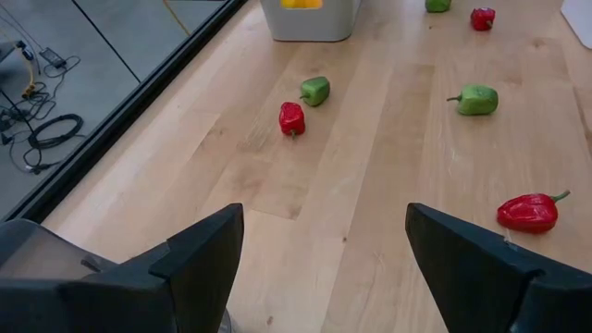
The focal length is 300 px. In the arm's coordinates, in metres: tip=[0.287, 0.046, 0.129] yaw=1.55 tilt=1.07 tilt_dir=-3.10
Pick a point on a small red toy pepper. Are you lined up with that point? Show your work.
Small red toy pepper: pixel (484, 14)
Going straight down, the gripper lands at: (335, 323)
Error right in the picture ≈ 0.229 m
Error up in the picture ≈ 0.358 m
Picture right, in the arm's axes = (cos(yaw), sin(yaw)) = (cos(1.55), sin(1.55)) = (0.021, 1.000)
Picture up, in the arm's axes = (-sin(yaw), cos(yaw)) = (-1.000, 0.021)
Move = error right · picture right + error up · picture up = 0.229 · (0.021, 1.000) + 0.358 · (-1.000, 0.021) = (-0.353, 0.237) m
New position = tip + move = (0.287, 0.046) + (-0.353, 0.237) = (-0.066, 0.283) m
Distance to move = √((-0.353)² + 0.237²) = 0.425 m
Lined up (within 0.02 m)? 0.425 ≥ 0.02, so no
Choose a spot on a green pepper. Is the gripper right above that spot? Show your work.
Green pepper: pixel (477, 100)
Going straight down, the gripper lands at: (335, 323)
Error right in the picture ≈ 0.159 m
Error up in the picture ≈ 0.191 m
Picture right, in the arm's axes = (cos(yaw), sin(yaw)) = (cos(1.55), sin(1.55)) = (0.021, 1.000)
Picture up, in the arm's axes = (-sin(yaw), cos(yaw)) = (-1.000, 0.021)
Move = error right · picture right + error up · picture up = 0.159 · (0.021, 1.000) + 0.191 · (-1.000, 0.021) = (-0.188, 0.163) m
New position = tip + move = (0.287, 0.046) + (-0.188, 0.163) = (0.099, 0.209) m
Distance to move = √((-0.188)² + 0.163²) = 0.249 m
Lined up (within 0.02 m)? 0.249 ≥ 0.02, so no
